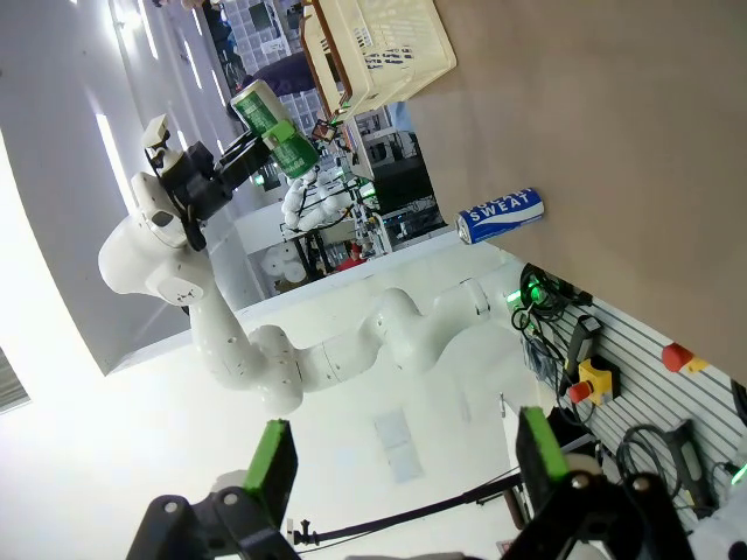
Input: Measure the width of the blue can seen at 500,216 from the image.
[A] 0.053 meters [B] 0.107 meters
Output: [A] 0.053 meters
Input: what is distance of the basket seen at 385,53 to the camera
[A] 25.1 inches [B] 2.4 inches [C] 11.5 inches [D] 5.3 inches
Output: [A] 25.1 inches
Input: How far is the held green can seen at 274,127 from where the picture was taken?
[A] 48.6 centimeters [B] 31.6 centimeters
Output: [A] 48.6 centimeters
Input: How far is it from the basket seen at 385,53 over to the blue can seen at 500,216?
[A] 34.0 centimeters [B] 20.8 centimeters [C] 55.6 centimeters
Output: [A] 34.0 centimeters
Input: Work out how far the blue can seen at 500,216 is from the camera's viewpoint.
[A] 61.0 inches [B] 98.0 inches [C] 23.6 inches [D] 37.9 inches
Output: [C] 23.6 inches
